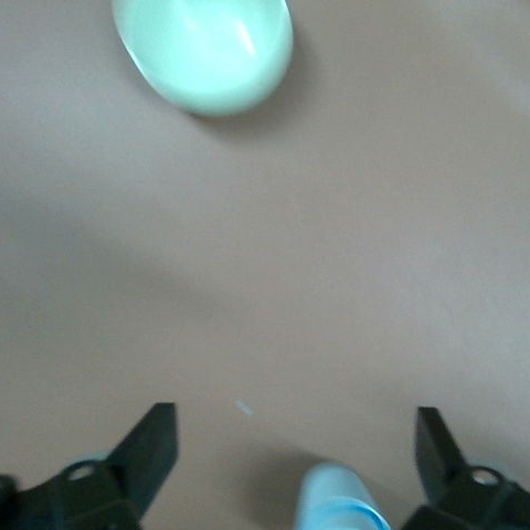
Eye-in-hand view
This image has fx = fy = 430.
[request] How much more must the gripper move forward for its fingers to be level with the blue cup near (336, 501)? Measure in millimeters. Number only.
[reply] 163
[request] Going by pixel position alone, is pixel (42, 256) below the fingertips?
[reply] no
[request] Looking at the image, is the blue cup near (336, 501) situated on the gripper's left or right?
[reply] right
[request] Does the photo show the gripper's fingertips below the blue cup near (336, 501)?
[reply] no
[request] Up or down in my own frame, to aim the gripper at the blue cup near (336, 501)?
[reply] down
